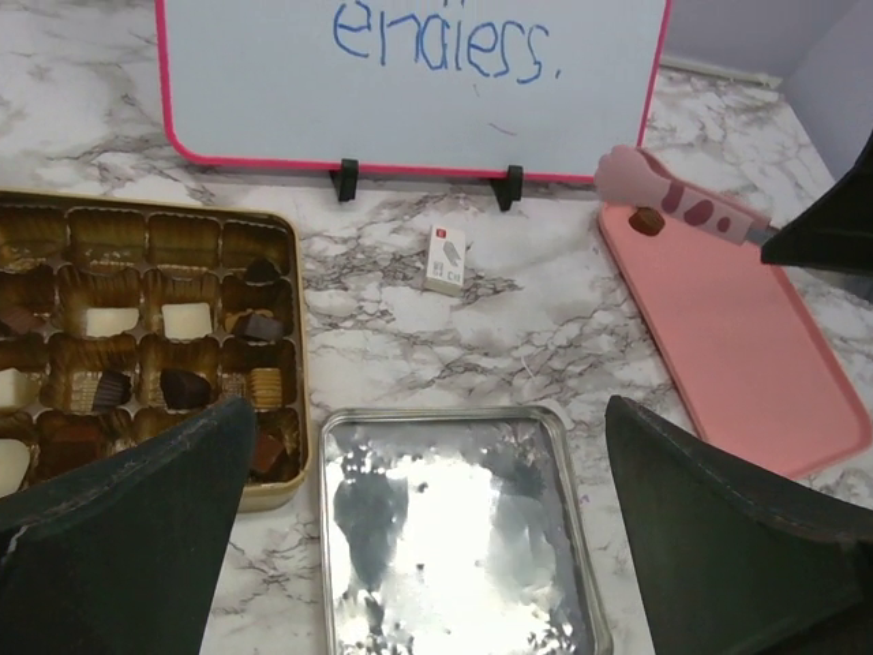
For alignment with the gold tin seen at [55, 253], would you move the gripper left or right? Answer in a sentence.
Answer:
The gold tin seen at [55, 253] is positioned to the gripper's left.
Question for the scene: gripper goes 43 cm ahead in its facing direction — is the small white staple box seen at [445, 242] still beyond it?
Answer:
No
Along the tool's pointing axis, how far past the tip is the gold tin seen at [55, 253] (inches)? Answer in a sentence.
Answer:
Along the tool axis, the gold tin seen at [55, 253] sits beyond the tool tip by 7.2 in.
